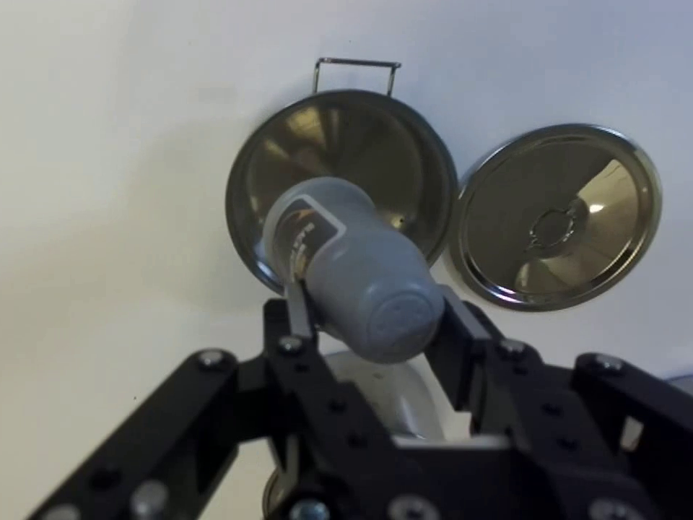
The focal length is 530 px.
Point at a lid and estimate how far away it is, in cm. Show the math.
Location: (558, 211)
Edges: (537, 310), (578, 124)
Size in pixels = sqrt((578 - 537)^2 + (310 - 124)^2) = 190 px
Real size: about 9.7 cm
Depth = focal length * real size / size in pixels = 530 * 9.7 / 190 = 27.1 cm
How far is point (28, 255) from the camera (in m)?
0.295
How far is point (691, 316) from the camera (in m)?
0.285
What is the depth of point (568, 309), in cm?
28.9
